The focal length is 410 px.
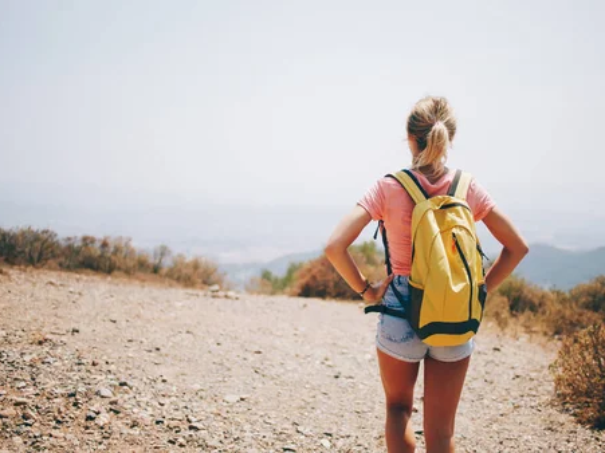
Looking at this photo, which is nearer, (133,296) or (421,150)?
(421,150)

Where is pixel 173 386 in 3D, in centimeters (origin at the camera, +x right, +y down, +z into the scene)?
(-134, 169, 446)

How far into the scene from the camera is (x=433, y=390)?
2068 millimetres

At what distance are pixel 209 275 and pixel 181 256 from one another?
0.96 metres

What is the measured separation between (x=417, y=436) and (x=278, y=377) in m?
1.91

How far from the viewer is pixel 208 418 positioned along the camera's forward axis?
3.93 meters

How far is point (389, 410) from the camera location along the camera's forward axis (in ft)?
7.23

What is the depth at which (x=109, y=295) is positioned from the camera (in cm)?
804

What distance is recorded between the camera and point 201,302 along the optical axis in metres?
8.88

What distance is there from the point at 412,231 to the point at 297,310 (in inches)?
298

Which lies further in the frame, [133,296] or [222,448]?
[133,296]

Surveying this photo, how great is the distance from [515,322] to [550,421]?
4.82 m

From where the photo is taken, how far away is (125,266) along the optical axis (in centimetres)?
1109

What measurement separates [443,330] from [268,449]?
2.42 m

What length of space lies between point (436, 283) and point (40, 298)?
688 cm

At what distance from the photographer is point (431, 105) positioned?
84.3 inches

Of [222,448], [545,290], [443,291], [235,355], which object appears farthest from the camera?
[545,290]

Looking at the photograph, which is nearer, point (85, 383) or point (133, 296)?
point (85, 383)

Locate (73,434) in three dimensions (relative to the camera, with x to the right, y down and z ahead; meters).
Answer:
(-1.80, 1.65, 3.40)

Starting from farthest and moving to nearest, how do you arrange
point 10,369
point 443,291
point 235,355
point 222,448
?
point 235,355 > point 10,369 > point 222,448 > point 443,291

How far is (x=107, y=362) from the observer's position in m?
4.70

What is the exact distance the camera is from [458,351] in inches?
78.1

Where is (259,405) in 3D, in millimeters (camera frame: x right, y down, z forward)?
(-441, 1883, 4386)
